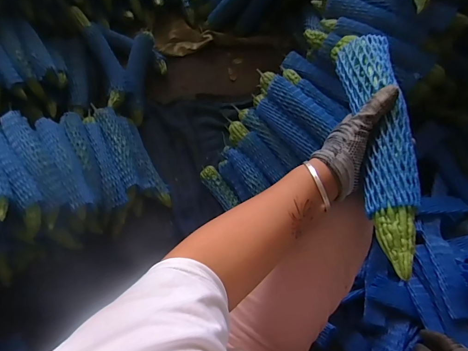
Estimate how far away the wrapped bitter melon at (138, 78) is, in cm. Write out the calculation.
Opposite edges: (144, 32), (130, 118)
Actual span ≈ 25.8 cm
Span in the image = √((144 − 130)² + (118 − 32)²) = 87 px
Focal length ≈ 320 px
Distance = focal length × actual span ÷ span in the image = 320 × 25.8 ÷ 87 = 94.9 cm
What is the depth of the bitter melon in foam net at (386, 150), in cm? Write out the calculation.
Opposite edges: (360, 36), (411, 277)
Actual span ≈ 29.1 cm
Span in the image = √((411 − 360)² + (277 − 36)²) = 246 px
Distance = focal length × actual span ÷ span in the image = 320 × 29.1 ÷ 246 = 37.9 cm
